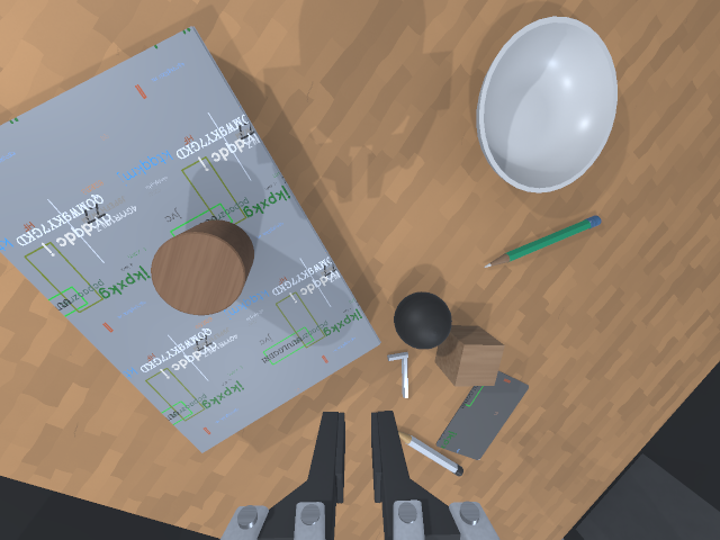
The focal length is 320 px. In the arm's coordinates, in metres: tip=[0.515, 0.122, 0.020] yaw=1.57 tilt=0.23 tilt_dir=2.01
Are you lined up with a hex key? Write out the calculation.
Hex key: pixel (404, 370)
Spot straight below the gripper: (326, 320)
Offset right in the image ~ 0.062 m
Offset up in the image ~ -0.061 m
Image right, in the arm's axes = (cos(yaw), sin(yaw)) = (cos(1.57), sin(1.57)) = (0.001, 1.000)
Image up, in the arm's axes = (-sin(yaw), cos(yaw)) = (-1.000, 0.001)
Move = offset right * image right + offset up * image up = 0.062 * (0.001, 1.000) + (-0.061) * (-1.000, 0.001) = (0.061, 0.062) m
New position = tip + move = (0.515, 0.122) + (0.061, 0.062) = (0.576, 0.184) m
Length of the move = sqrt(0.061**2 + 0.062**2) = 0.087 m
Lined up (within 0.02 m)? 0.087 >= 0.02, so no
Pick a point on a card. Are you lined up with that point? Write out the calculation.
Card: pixel (482, 416)
Spot straight below the gripper: (326, 320)
Offset right in the image ~ 0.138 m
Offset up in the image ~ -0.122 m
Image right, in the arm's axes = (cos(yaw), sin(yaw)) = (cos(1.57), sin(1.57)) = (0.001, 1.000)
Image up, in the arm's axes = (-sin(yaw), cos(yaw)) = (-1.000, 0.001)
Move = offset right * image right + offset up * image up = 0.138 * (0.001, 1.000) + (-0.122) * (-1.000, 0.001) = (0.122, 0.138) m
New position = tip + move = (0.515, 0.122) + (0.122, 0.138) = (0.637, 0.260) m
Length of the move = sqrt(0.122**2 + 0.138**2) = 0.184 m
Lined up (within 0.02 m)? 0.184 >= 0.02, so no
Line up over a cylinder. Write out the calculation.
Cylinder: pixel (203, 267)
Spot straight below the gripper: (326, 320)
Offset right in the image ~ -0.055 m
Offset up in the image ~ 0.050 m
Image right, in the arm's axes = (cos(yaw), sin(yaw)) = (cos(1.57), sin(1.57)) = (0.001, 1.000)
Image up, in the arm's axes = (-sin(yaw), cos(yaw)) = (-1.000, 0.001)
Move = offset right * image right + offset up * image up = -0.055 * (0.001, 1.000) + 0.050 * (-1.000, 0.001) = (-0.050, -0.055) m
New position = tip + move = (0.515, 0.122) + (-0.050, -0.055) = (0.465, 0.067) m
Length of the move = sqrt((-0.050)**2 + (-0.055)**2) = 0.074 m
Lined up already (within 0.02 m)? 0.074 >= 0.02, so no
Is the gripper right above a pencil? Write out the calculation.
Pencil: pixel (431, 453)
Spot straight below the gripper: (326, 320)
Offset right in the image ~ 0.087 m
Offset up in the image ~ -0.144 m
Image right, in the arm's axes = (cos(yaw), sin(yaw)) = (cos(1.57), sin(1.57)) = (0.001, 1.000)
Image up, in the arm's axes = (-sin(yaw), cos(yaw)) = (-1.000, 0.001)
Move = offset right * image right + offset up * image up = 0.087 * (0.001, 1.000) + (-0.144) * (-1.000, 0.001) = (0.144, 0.087) m
New position = tip + move = (0.515, 0.122) + (0.144, 0.087) = (0.659, 0.209) m
Length of the move = sqrt(0.144**2 + 0.087**2) = 0.168 m
Lined up (within 0.02 m)? 0.168 >= 0.02, so no
